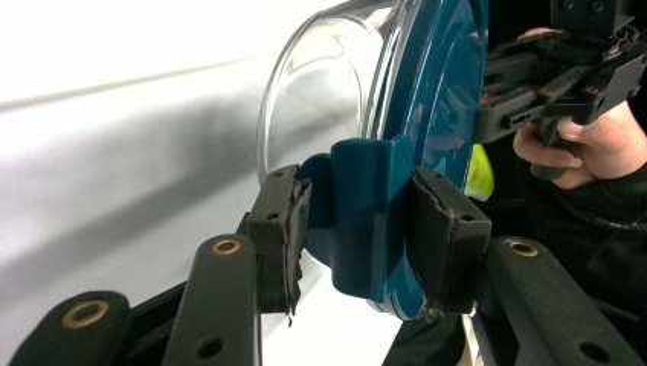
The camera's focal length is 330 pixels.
Prompt: The point at 74,269 is less than 82 millimetres from camera, true?
Response: No

Prompt: Is the point at 540,267 nearer to the point the photo was taken from than the point at 606,131?
Response: Yes

Prompt: Depth reading at the point at 487,75?
Response: Approx. 233 millimetres

Prompt: which one is more distant the point at 183,41 or the point at 55,37
Response: The point at 183,41

